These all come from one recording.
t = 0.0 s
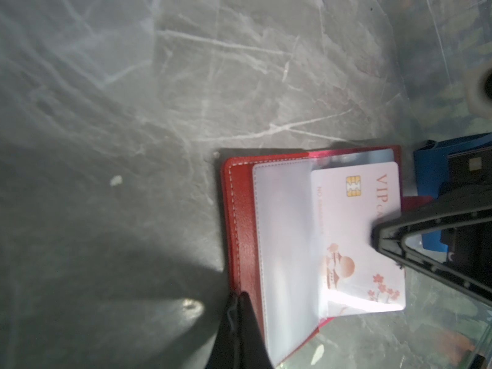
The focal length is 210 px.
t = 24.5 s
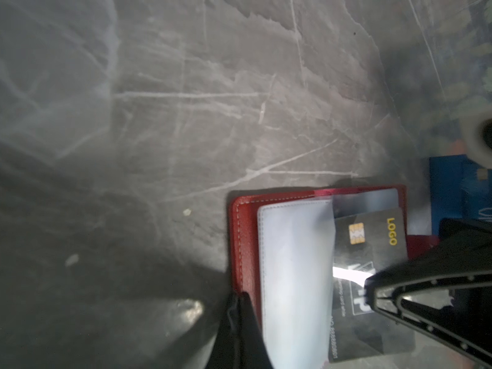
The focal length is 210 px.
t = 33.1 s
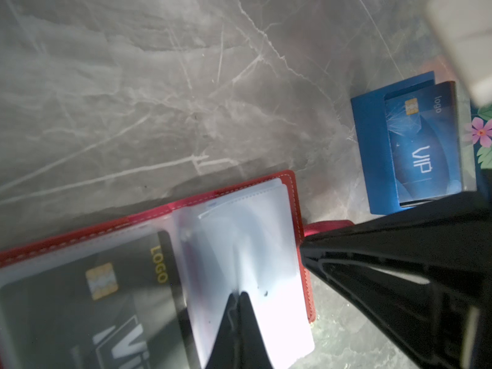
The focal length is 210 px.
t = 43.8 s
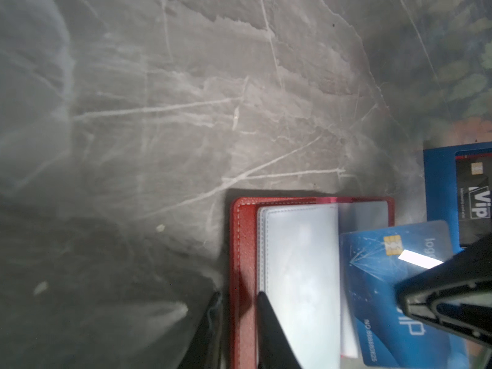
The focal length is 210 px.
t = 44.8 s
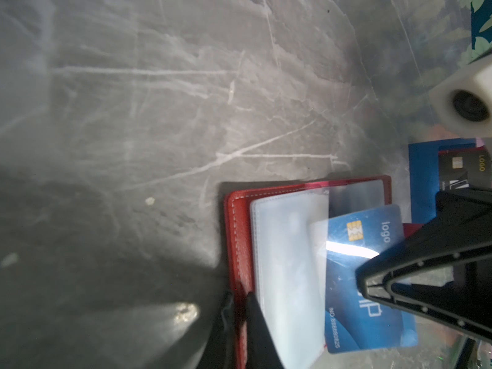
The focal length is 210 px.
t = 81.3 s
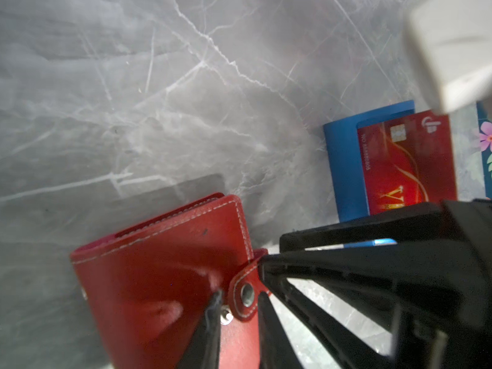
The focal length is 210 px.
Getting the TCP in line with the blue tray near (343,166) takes 8 cm right and 3 cm up.
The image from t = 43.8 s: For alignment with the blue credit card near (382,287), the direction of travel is right.
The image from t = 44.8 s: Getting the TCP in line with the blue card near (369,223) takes 7 cm right and 1 cm up.
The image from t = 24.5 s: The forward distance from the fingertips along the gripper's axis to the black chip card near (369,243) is 3 cm.
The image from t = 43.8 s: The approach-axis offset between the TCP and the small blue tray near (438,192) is 13 cm.
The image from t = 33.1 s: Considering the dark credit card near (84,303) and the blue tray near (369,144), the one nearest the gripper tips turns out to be the dark credit card.
